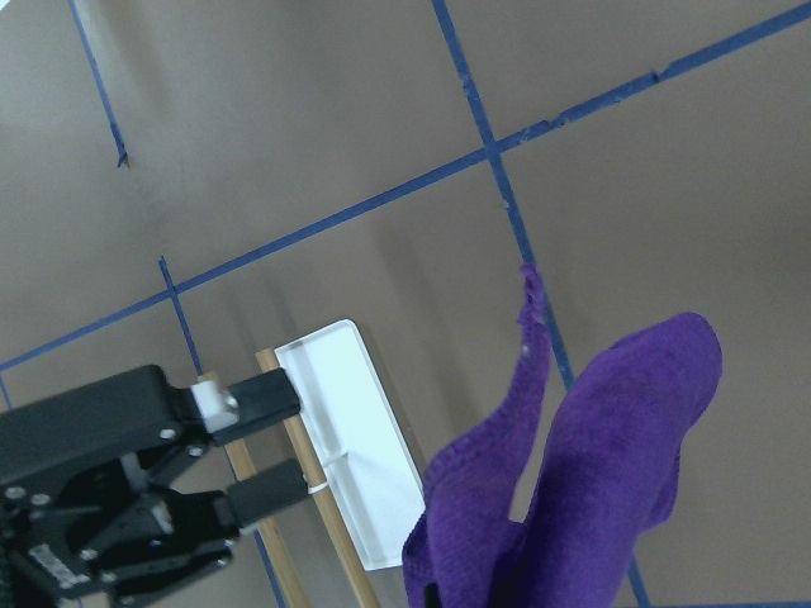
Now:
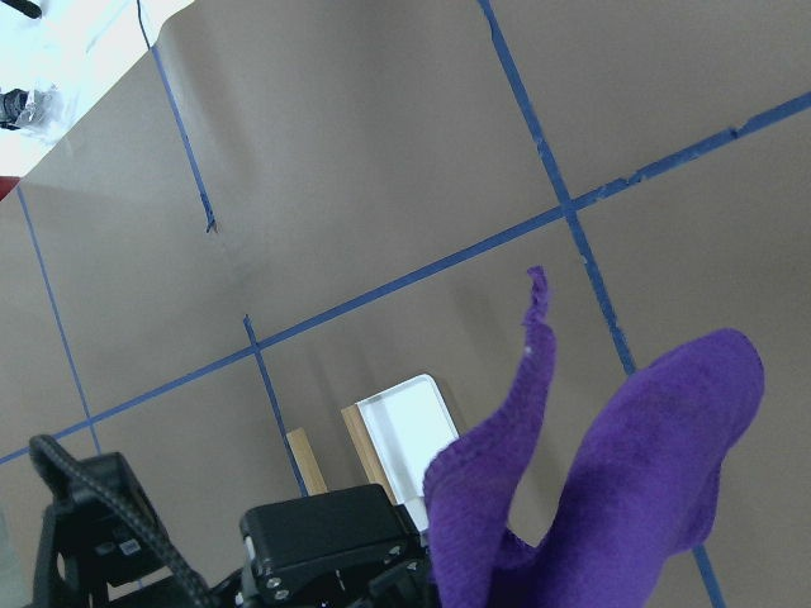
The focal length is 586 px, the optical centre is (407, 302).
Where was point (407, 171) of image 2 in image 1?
[330, 106]
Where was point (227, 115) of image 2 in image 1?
[138, 39]
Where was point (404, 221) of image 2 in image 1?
[327, 159]
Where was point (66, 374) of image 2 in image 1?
out of view
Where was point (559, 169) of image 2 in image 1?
[484, 109]
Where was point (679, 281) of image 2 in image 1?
[597, 227]
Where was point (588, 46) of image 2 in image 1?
out of view
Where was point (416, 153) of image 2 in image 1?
[340, 87]
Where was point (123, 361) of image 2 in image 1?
[30, 305]
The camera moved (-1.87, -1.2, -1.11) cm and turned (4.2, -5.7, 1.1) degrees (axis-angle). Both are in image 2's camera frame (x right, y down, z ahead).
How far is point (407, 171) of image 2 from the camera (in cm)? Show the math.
Match in image 1: (330, 106)
Lens distortion: small
Corrected for the turn = (330, 106) rotated by (-4.2, 5.7, -1.1) degrees = (387, 155)
Parallax in x = 387 - 407 = -20 px
Pixels from centre = 387 - 407 = -20 px
Depth = (focal length × move right - pixels from centre × move ahead) / parallax = (586 × (-1.87) - (-20) × (-1.11)) / (-20) = (-1095.82 - 22.2) / (-20) = -1118.02 / (-20) = 55.9 cm
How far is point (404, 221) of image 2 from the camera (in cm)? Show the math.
Match in image 1: (327, 159)
Lens distortion: small
Corrected for the turn = (327, 159) rotated by (-4.2, 5.7, -1.1) degrees = (384, 206)
Parallax in x = 384 - 404 = -20 px
Pixels from centre = 384 - 407 = -23 px
Depth = (focal length × move right - pixels from centre × move ahead) / parallax = (586 × (-1.87) - (-23) × (-1.11)) / (-20) = (-1095.82 - 25.53) / (-20) = -1121.35 / (-20) = 56.1 cm
